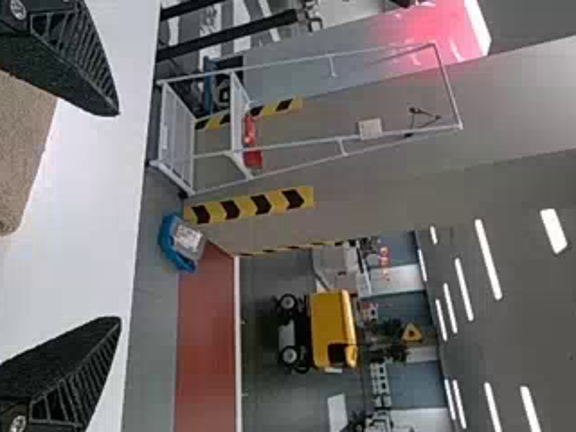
**How much distance separates the camera from the surface at (377,360)? Tell me briefly.**
I'd estimate 13.48 m.

**Guess how far the surface at (539,402) is from the lens. Tell me briefly.**
Approximately 4.87 m.

**I need to know if the surface at (270,407) is closer than 6 m to the camera. True or false?**
True

**I'd like the distance from the camera to the surface at (220,189). Tell me briefly.**
The surface at (220,189) sits about 2.31 m away.

**What depth would a depth sensor at the camera report for the surface at (393,276)? Tell me briefly.**
Close to 12.86 m.

**how much further is the surface at (377,258) than the surface at (258,56) from the cam
Tell me briefly.**
Depth difference is 9.97 m.

**Find the distance between the surface at (270,407) and the surface at (220,189). Tell me briefly.**
About 2.16 m.

